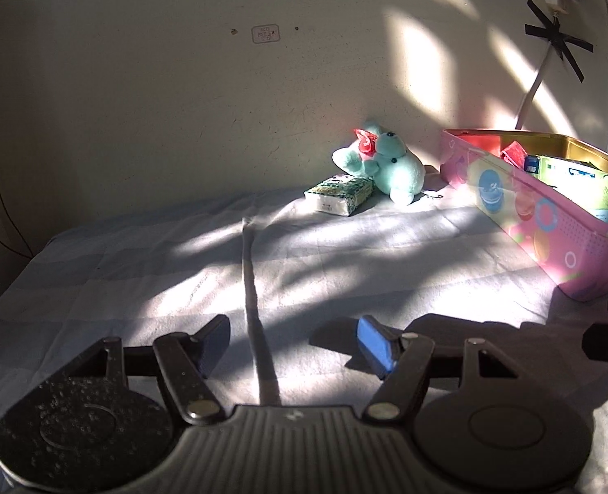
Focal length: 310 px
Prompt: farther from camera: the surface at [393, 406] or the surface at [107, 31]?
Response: The more distant is the surface at [107, 31].

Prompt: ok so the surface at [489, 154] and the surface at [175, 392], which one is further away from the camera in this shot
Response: The surface at [489, 154] is the more distant one.

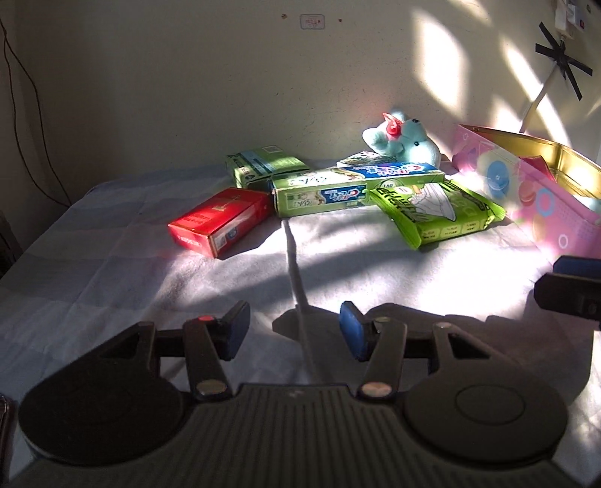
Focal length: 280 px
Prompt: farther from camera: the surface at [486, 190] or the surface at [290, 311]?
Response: The more distant is the surface at [486, 190].

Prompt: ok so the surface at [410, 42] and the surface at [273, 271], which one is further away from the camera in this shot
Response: The surface at [410, 42] is the more distant one.

